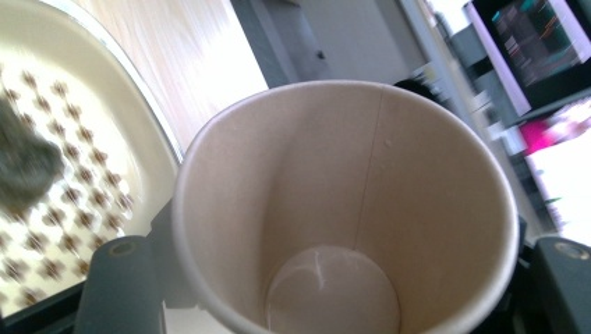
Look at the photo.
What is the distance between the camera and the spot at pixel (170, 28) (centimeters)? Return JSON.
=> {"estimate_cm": 34.7}
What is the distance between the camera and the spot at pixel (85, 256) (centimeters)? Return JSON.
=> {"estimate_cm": 12.9}
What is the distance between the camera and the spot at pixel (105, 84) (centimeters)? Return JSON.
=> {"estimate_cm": 15.0}
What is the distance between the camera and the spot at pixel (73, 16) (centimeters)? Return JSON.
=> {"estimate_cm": 13.7}
